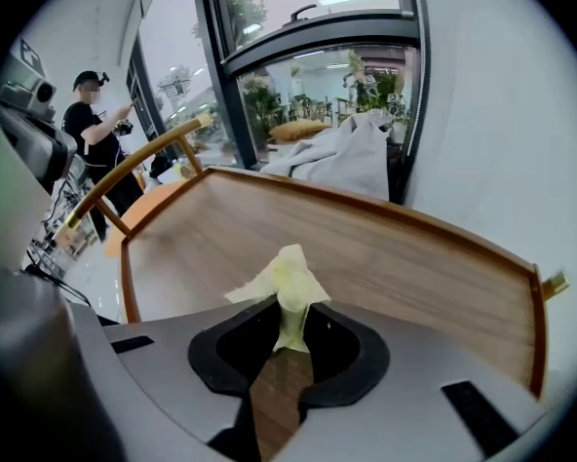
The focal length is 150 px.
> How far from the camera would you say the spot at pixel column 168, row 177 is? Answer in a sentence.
That's 142.0 cm.
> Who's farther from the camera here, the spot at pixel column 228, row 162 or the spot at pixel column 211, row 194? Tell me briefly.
the spot at pixel column 228, row 162
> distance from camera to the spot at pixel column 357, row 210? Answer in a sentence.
That's 16.5 cm.
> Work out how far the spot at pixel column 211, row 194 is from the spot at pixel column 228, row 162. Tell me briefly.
Approximately 99.7 cm.
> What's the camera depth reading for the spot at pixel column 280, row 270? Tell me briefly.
Roughly 10.9 cm from the viewpoint.
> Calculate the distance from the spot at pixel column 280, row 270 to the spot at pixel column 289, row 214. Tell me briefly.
Approximately 9.2 cm.
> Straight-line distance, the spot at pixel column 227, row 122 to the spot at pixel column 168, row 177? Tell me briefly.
131.3 cm
